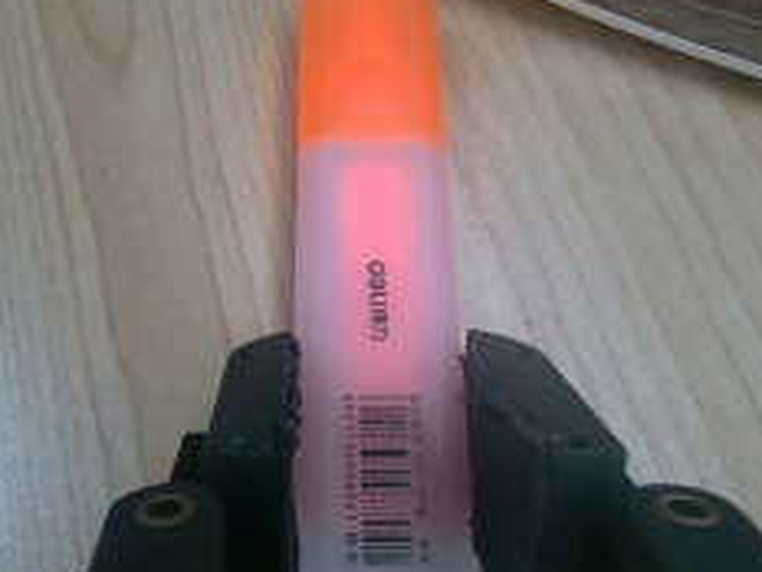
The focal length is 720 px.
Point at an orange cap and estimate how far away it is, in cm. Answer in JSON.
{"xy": [372, 57], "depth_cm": 9.8}
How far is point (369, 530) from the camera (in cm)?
7.7
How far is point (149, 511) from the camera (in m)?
0.067
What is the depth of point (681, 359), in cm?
11.6
